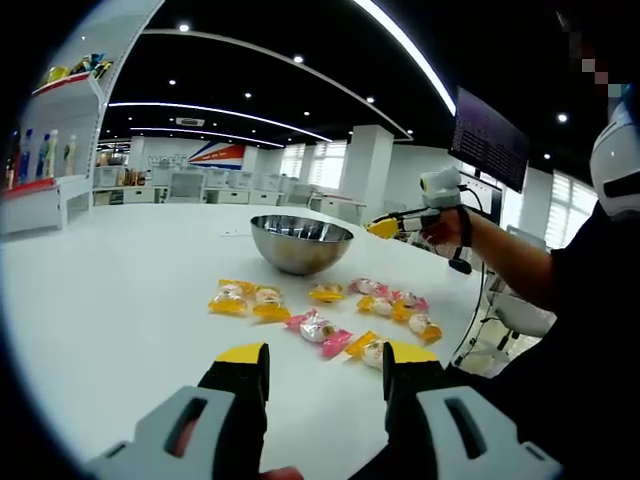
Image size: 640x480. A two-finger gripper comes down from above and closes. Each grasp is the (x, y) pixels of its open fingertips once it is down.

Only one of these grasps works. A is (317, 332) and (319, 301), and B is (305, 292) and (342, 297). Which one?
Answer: B

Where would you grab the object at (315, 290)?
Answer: [[305, 287], [348, 311]]

